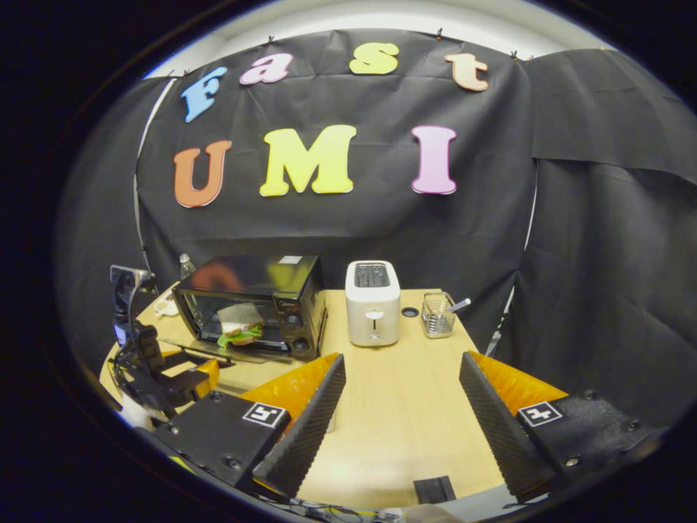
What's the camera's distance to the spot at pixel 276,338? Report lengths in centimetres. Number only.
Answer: 53.0
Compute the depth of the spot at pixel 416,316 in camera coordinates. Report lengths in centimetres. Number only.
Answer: 67.5
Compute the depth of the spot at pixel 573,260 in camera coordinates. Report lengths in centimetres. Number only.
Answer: 49.4
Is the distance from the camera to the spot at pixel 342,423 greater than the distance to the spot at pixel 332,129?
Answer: nope
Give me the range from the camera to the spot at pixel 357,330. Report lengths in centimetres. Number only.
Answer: 54.7
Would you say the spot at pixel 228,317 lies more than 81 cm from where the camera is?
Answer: nope
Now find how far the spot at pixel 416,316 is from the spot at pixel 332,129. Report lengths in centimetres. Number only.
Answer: 79.3
